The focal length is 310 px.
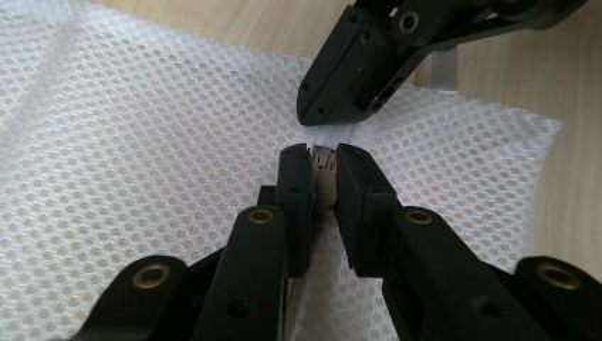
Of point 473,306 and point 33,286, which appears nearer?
point 473,306

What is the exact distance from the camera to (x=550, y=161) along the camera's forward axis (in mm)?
125

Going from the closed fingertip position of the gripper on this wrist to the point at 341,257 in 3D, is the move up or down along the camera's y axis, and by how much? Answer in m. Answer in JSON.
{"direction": "down", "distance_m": 0.029}

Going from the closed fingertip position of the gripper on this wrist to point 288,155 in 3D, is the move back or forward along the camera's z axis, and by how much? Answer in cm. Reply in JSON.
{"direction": "back", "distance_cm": 2.3}

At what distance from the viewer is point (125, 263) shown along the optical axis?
4.15 inches

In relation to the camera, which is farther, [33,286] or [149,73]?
[149,73]

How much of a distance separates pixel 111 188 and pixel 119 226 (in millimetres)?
15

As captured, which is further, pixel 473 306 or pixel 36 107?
pixel 36 107

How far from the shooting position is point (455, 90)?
0.435ft

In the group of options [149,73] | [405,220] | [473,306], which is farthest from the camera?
[149,73]

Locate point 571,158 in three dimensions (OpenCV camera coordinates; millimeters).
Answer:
(111, -5, 126)

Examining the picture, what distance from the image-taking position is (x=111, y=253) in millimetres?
106

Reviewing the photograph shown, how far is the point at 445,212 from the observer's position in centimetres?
11.5

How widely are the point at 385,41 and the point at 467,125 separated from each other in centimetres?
6.4

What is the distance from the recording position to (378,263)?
76mm

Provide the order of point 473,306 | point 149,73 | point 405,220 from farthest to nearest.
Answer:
1. point 149,73
2. point 405,220
3. point 473,306

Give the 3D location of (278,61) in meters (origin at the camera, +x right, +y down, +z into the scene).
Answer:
(-0.010, -0.047, 0.132)

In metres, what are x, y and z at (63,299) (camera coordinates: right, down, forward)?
(-0.079, 0.042, 0.101)

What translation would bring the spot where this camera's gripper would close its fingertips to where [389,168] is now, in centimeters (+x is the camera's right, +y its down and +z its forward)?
(2.4, -0.3, 0.7)

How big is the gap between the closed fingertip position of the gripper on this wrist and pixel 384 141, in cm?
2.9

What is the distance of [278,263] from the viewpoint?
0.054 metres

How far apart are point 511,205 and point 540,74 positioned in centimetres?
6.5

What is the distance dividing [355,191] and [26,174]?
121 mm

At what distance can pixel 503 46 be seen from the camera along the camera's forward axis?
0.141 meters

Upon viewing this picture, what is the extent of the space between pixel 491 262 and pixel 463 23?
0.275 ft

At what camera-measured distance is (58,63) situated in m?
0.126

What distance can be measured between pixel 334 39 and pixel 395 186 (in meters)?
0.058
